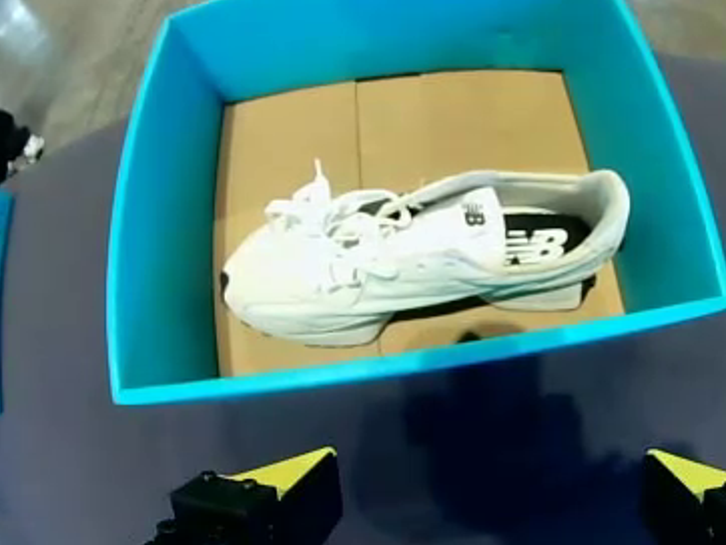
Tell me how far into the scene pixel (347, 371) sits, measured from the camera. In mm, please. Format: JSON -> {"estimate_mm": 196}
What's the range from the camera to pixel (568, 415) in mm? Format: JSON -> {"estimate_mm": 298}
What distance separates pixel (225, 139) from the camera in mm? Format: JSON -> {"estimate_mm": 402}
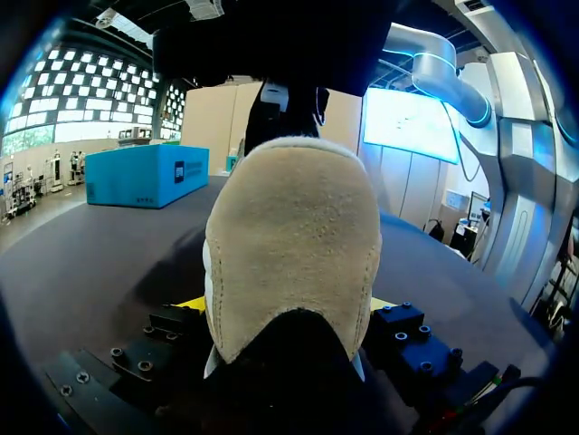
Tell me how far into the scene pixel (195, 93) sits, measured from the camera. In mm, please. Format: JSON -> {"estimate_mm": 2057}
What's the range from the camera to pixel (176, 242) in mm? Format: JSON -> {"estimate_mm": 232}
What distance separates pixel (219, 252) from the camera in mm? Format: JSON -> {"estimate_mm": 70}
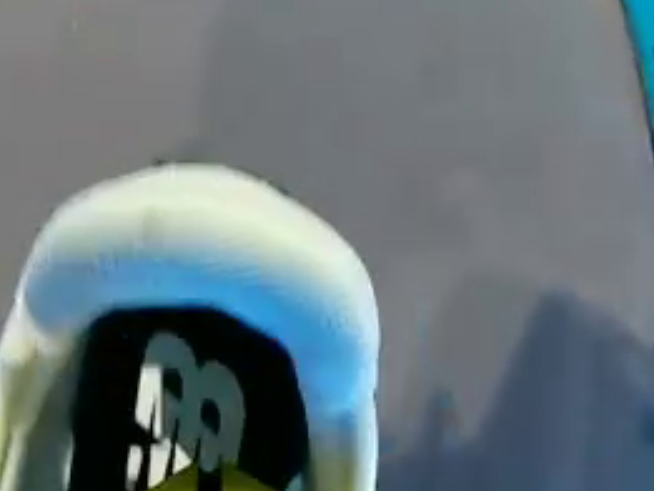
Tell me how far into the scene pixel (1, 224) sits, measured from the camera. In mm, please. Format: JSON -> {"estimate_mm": 149}
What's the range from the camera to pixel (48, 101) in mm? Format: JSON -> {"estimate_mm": 161}
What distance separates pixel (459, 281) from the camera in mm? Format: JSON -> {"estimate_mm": 195}
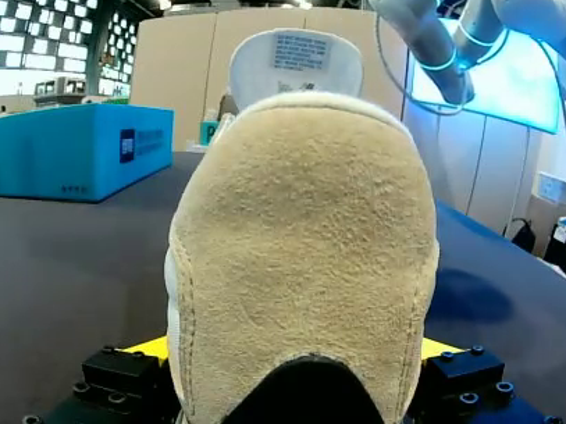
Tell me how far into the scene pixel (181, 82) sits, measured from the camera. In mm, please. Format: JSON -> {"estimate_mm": 2316}
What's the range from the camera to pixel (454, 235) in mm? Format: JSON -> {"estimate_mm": 379}
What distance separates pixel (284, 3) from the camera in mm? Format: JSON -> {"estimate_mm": 5080}
